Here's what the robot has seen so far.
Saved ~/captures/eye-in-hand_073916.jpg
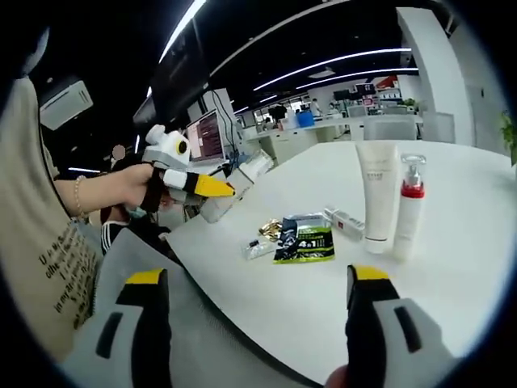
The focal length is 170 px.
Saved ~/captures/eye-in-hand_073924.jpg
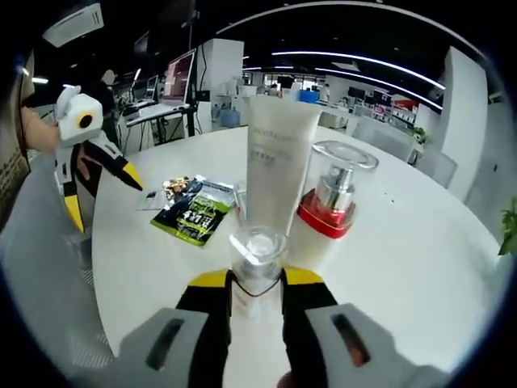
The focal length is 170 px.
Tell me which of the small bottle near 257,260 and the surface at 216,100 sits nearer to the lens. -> the small bottle near 257,260
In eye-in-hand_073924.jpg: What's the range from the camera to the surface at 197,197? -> 307 mm
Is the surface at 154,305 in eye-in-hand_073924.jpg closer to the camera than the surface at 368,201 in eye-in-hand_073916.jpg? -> yes
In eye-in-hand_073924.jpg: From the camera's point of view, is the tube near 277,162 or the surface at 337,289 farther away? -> the surface at 337,289
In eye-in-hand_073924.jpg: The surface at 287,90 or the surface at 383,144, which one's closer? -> the surface at 383,144
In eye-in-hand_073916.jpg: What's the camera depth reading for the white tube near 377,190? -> 193 mm
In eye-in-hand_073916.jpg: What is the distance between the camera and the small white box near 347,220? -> 301 mm
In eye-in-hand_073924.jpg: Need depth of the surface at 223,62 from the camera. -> 3419 mm
